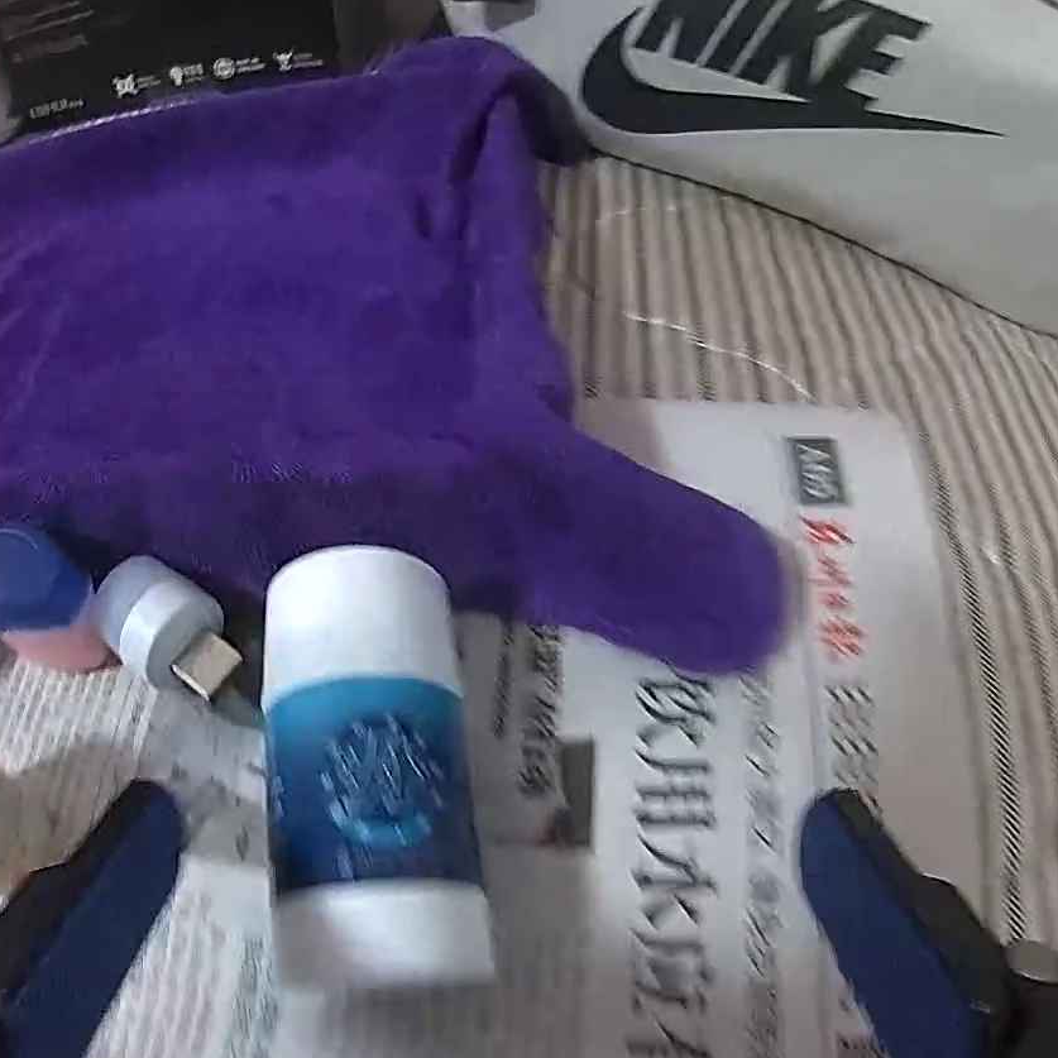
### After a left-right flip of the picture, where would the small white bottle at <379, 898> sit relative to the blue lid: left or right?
Left.

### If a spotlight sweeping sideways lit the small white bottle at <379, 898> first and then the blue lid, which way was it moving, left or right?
Left.

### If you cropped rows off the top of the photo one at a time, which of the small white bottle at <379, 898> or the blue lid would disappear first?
The blue lid.

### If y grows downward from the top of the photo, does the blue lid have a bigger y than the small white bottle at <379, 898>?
No.

